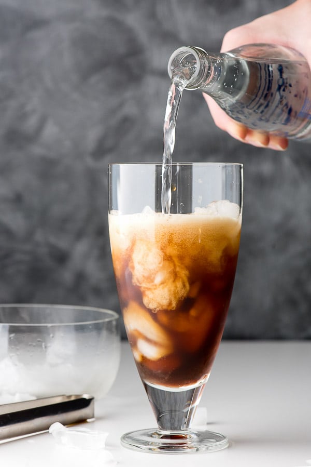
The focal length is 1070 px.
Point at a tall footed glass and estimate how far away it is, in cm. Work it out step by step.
Pixel: (174, 288)
Endpoints: (172, 452), (177, 163)
Size in pixels = sqrt((177 - 172)**2 + (452 - 163)**2) = 289 px
True size ~ 17.2 cm
Distance = focal length * true size / size in pixels = 1070 * 17.2 / 289 = 63.7 cm
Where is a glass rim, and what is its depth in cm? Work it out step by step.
Pixel: (177, 163)
Endpoints: (108, 163), (242, 164)
Size in pixels = sqrt((242 - 108)**2 + (164 - 163)**2) = 134 px
True size ~ 8.4 cm
Distance = focal length * true size / size in pixels = 1070 * 8.4 / 134 = 67.1 cm
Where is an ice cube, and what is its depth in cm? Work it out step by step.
Pixel: (78, 437)
Endpoints: (48, 431), (105, 442)
Size in pixels = sqrt((105 - 48)**2 + (442 - 431)**2) = 58 px
True size ~ 3.5 cm
Distance = focal length * true size / size in pixels = 1070 * 3.5 / 58 = 64.6 cm
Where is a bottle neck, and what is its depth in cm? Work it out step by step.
Pixel: (209, 72)
Endpoints: (169, 61), (248, 83)
Size in pixels = sqrt((248 - 169)**2 + (83 - 61)**2) = 82 px
True size ~ 5.4 cm
Distance = focal length * true size / size in pixels = 1070 * 5.4 / 82 = 70.5 cm
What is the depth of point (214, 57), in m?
0.697
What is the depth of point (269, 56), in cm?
75.5
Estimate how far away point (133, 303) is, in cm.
64.7
